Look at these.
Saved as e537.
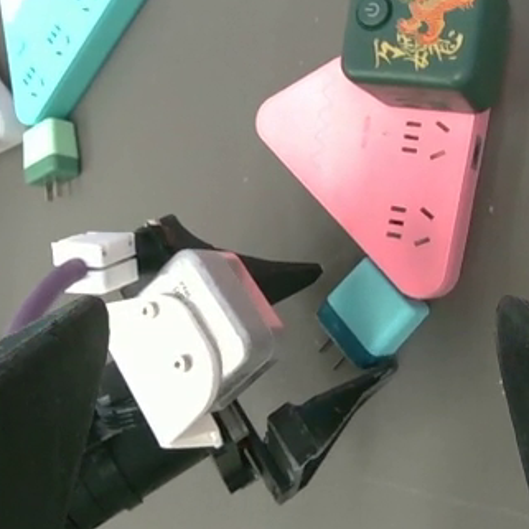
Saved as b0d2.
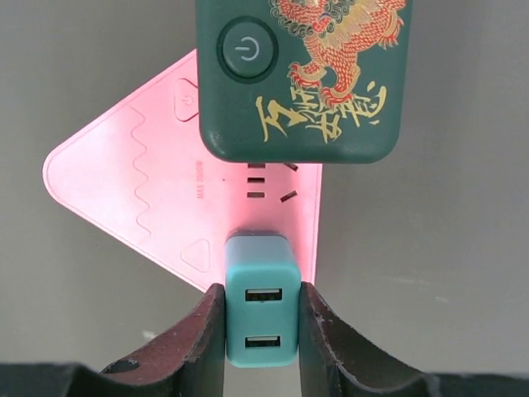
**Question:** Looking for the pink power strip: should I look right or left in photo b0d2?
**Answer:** left

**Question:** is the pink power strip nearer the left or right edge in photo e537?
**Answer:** right

